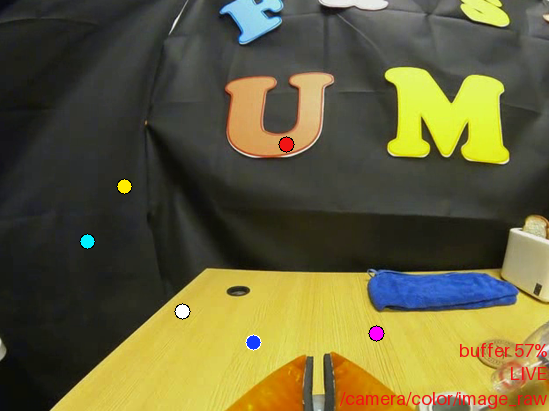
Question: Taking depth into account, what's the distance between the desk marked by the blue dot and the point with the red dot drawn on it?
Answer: about 21.2 in

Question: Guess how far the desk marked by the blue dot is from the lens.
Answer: about 15.4 in

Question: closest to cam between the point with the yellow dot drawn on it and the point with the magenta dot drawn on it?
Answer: the point with the magenta dot drawn on it

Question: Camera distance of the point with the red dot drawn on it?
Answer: about 28.3 in

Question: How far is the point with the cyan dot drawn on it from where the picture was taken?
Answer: about 24.7 in

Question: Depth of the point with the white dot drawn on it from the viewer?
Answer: about 19.8 in

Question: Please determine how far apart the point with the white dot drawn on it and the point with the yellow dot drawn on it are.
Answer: about 17.8 in

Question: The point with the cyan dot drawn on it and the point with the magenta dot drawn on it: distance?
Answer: about 28.4 in

